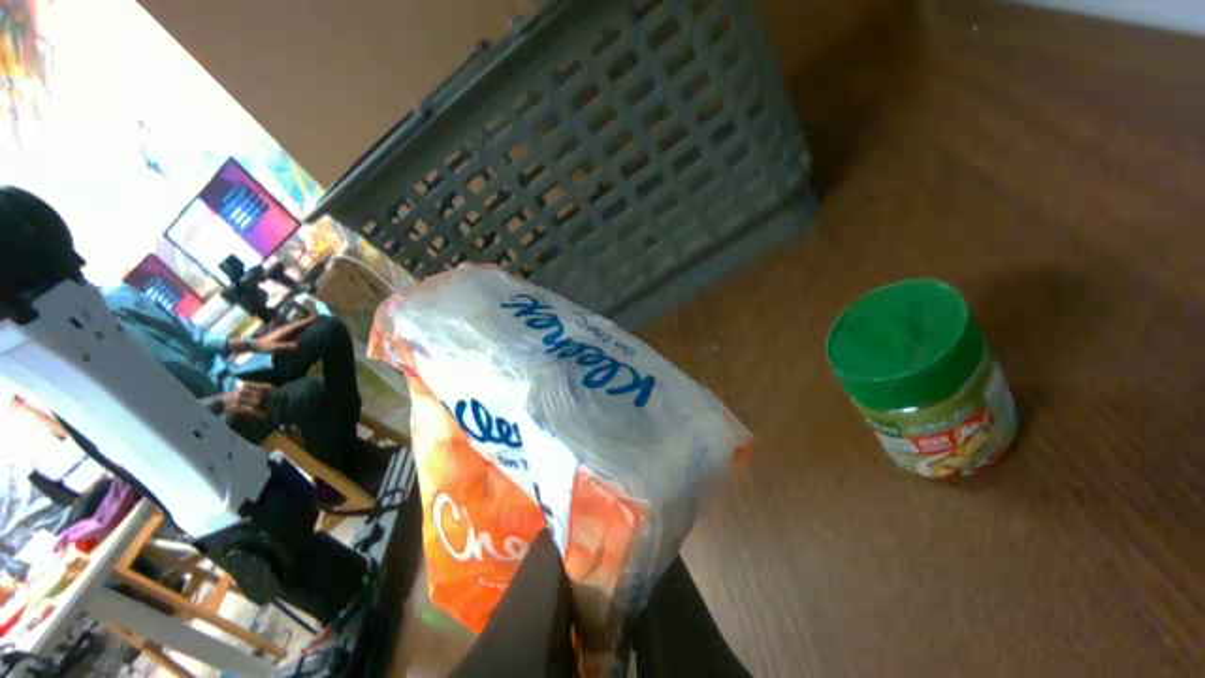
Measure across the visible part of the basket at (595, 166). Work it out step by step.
Physical size ≈ 35.4 cm
Edge pixels: (412, 272), (773, 58)
Apparent size = √((773 - 412)² + (272 - 58)²) = 420 px
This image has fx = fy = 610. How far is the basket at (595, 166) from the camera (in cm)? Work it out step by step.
Depth = focal length · physical size / apparent size = 610 · 35.4 / 420 = 51.4 cm
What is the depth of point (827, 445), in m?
0.375
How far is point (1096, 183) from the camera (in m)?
0.388
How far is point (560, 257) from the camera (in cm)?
56.2
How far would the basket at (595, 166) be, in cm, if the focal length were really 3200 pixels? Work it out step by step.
Depth = focal length · physical size / apparent size = 3200 · 35.4 / 420 = 269.7 cm
